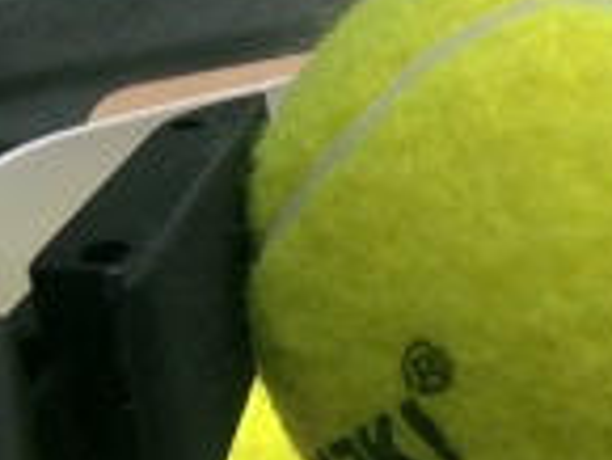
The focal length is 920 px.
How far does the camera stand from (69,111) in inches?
58.23

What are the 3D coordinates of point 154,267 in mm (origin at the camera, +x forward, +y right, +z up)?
(76, -11, -3)

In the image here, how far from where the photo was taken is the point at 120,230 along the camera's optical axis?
0.080 meters

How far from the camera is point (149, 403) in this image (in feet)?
0.256

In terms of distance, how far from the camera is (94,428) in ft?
0.265

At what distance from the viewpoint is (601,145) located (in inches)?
2.11

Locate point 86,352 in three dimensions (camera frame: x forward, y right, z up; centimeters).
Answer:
(7.8, -1.7, -1.0)

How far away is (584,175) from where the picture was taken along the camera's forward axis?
54 mm

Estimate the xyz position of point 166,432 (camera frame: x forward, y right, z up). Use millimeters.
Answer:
(79, -11, -17)

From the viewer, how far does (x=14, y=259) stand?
223 mm

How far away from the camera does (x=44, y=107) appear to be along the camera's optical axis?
1489 millimetres

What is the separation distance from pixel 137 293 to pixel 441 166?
0.028m

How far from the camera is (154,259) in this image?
76 millimetres
